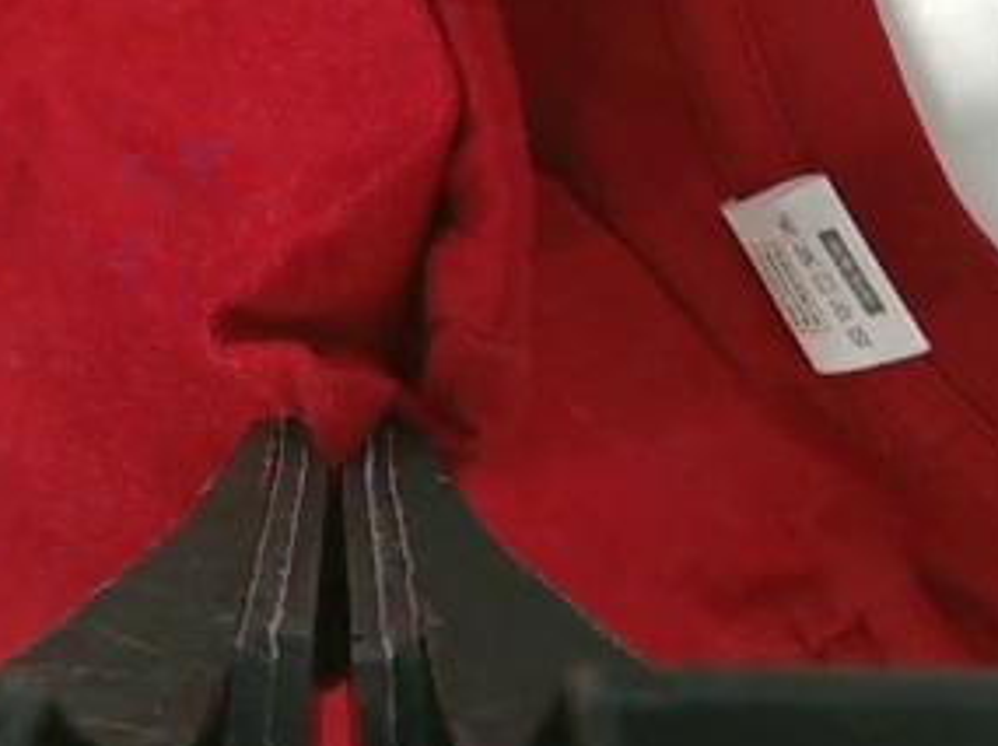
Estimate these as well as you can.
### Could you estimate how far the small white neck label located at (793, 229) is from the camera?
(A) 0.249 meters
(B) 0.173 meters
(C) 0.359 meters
B

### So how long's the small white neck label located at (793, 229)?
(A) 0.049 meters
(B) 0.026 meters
B

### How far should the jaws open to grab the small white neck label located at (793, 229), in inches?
0.6 inches.

